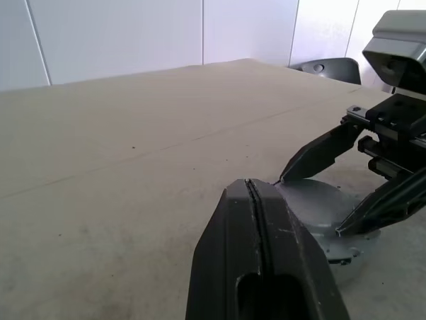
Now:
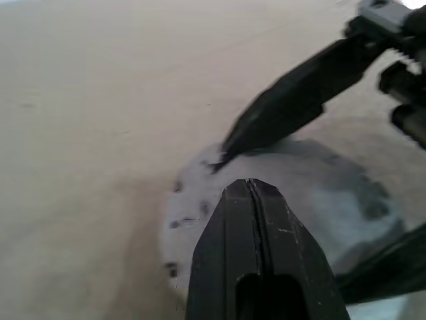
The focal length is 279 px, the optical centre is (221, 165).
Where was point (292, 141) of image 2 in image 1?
[311, 174]
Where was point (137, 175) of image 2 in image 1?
[215, 189]
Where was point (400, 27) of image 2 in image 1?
[365, 117]
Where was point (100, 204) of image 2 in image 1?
[195, 202]
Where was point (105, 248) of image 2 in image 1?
[202, 223]
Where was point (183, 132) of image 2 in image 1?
[241, 169]
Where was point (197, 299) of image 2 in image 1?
on the gripper
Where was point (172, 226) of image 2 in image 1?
hidden
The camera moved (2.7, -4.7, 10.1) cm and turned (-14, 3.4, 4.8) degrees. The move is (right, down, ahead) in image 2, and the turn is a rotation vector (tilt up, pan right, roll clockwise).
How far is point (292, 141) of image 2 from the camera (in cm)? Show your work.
Match in image 1: (311, 174)
Lens distortion: small
Corrected for the turn = (311, 174) rotated by (14, -3.4, -4.8) degrees = (293, 98)
Disparity in y = 98 - 141 = -43 px
Pixels from centre = 98 - 165 = -67 px
Depth = (focal length · move down - pixels from centre · move ahead) / disparity = (279 · (-4.7) - (-67) · 10.1) / (-43) = (-1311.3 - (-676.7)) / (-43) = -634.6 / (-43) = 14.8 cm
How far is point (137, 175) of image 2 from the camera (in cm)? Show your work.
Match in image 1: (215, 189)
Lens distortion: small
Corrected for the turn = (215, 189) rotated by (14, -3.4, -4.8) degrees = (197, 122)
Disparity in x = 197 - 137 = 60 px
Pixels from centre = 197 - 221 = -24 px
Depth = (focal length · move right - pixels from centre · move ahead) / disparity = (279 · 2.7 - (-24) · 10.1) / 60 = (753.3 - (-242.4)) / 60 = 995.7 / 60 = 16.6 cm
